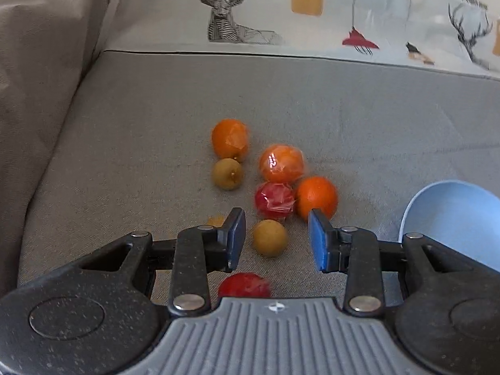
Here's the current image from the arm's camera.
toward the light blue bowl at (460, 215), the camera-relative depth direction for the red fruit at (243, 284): farther
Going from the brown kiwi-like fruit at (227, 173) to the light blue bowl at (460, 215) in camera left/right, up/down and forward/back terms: 23.4 centimetres to the right, 5.2 centimetres down and 2.6 centimetres forward.
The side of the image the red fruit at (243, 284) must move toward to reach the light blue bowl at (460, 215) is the right.
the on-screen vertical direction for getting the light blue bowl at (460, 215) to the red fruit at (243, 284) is down
